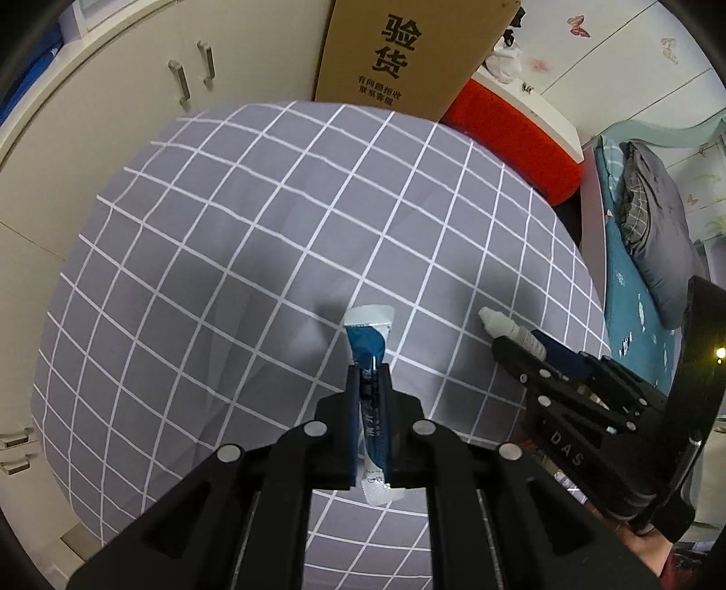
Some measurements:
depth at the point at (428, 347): 175 millimeters
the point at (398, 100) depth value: 731 millimeters
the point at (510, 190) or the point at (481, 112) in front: the point at (510, 190)
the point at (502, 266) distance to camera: 202 millimeters
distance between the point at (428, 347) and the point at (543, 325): 118 millimeters
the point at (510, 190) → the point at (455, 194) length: 70 millimeters
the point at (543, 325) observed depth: 205 millimeters
